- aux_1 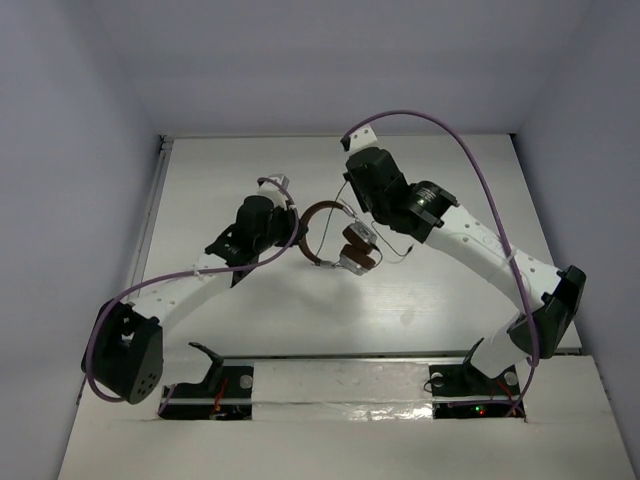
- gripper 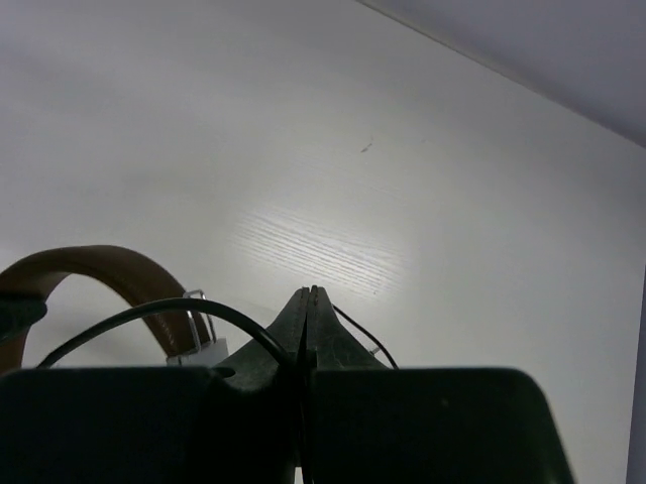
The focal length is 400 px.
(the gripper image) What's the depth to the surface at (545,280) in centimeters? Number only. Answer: 51.5
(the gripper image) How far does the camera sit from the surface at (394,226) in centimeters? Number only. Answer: 46.8
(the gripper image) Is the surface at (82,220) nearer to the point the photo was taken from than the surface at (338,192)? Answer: yes
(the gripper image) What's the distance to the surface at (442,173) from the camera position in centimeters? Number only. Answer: 49.9
